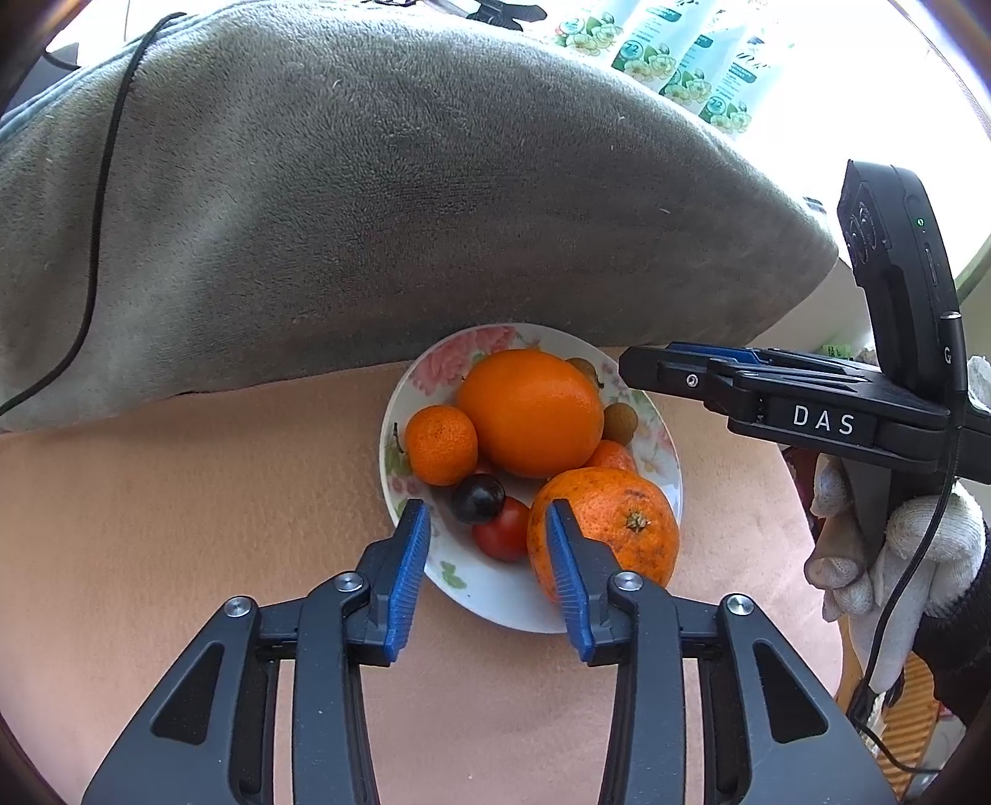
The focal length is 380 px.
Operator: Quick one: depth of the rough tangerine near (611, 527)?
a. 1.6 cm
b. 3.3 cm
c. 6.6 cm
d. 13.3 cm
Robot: d. 13.3 cm
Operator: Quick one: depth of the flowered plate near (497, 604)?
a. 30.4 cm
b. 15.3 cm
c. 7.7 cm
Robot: b. 15.3 cm
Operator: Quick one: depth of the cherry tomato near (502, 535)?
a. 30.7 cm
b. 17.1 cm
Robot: b. 17.1 cm
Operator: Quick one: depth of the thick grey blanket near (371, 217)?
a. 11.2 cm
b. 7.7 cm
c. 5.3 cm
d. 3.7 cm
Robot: a. 11.2 cm
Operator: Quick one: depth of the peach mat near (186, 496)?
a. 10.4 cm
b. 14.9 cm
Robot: b. 14.9 cm
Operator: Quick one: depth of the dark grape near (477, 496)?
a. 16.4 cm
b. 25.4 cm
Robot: a. 16.4 cm
